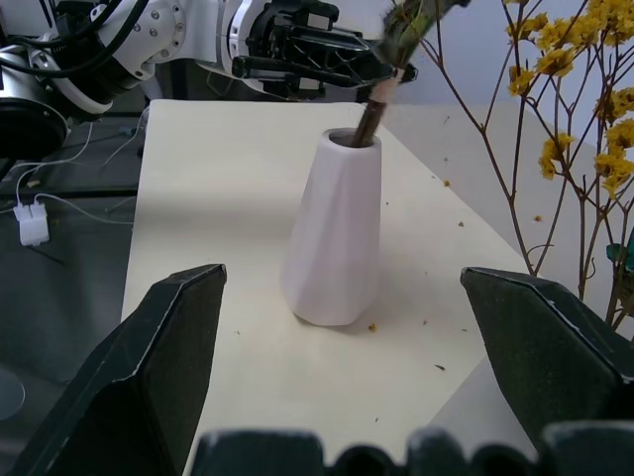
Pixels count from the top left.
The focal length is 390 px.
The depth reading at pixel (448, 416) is 261 mm.
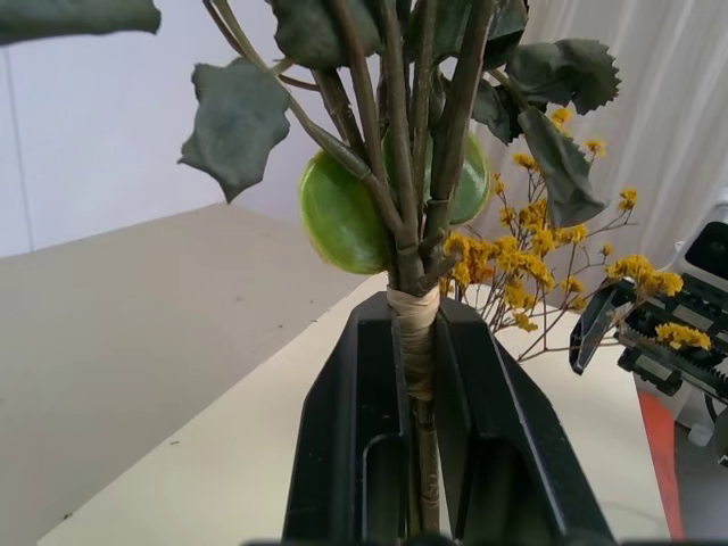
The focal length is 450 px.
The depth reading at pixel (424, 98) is 81 mm.
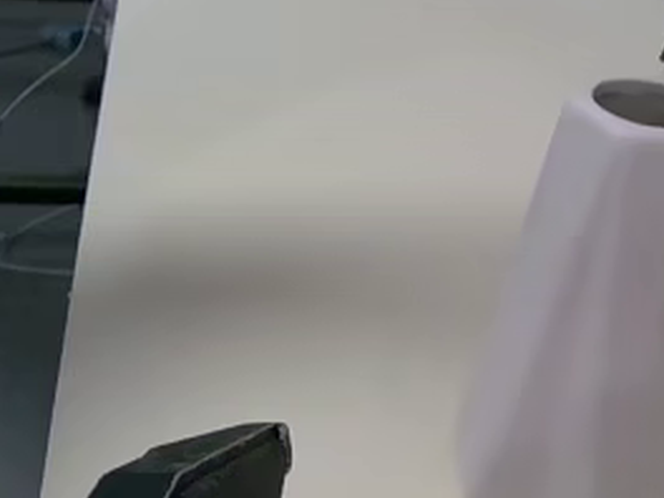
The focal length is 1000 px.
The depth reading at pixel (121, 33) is 640 mm.
